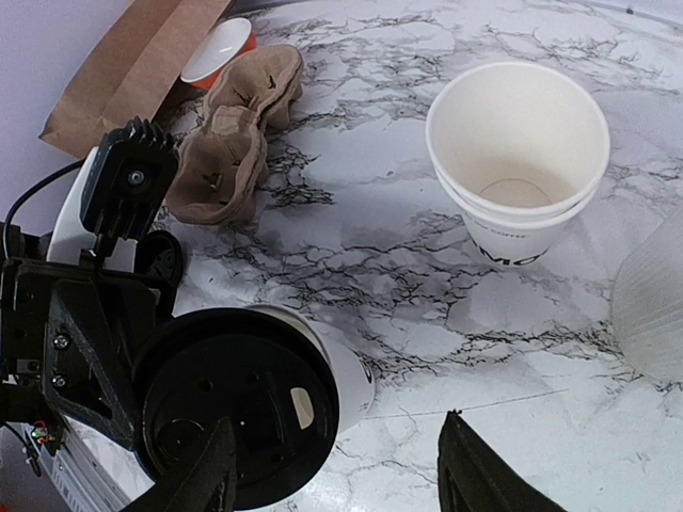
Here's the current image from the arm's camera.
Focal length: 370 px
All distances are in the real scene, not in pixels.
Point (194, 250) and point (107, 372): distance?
roughly 275 mm

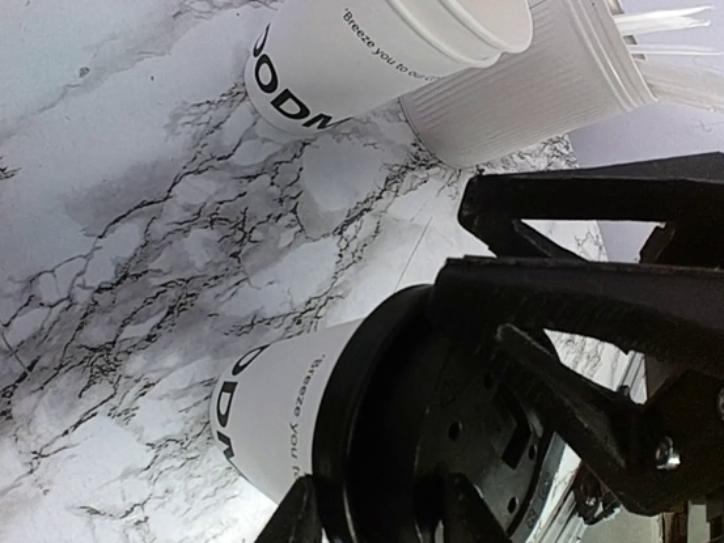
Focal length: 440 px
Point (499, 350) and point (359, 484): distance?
roughly 40 mm

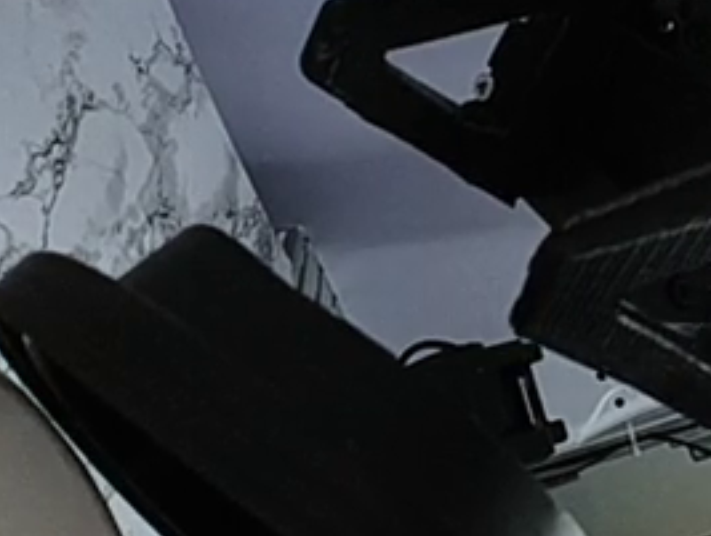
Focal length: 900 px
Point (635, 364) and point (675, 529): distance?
roughly 3521 mm

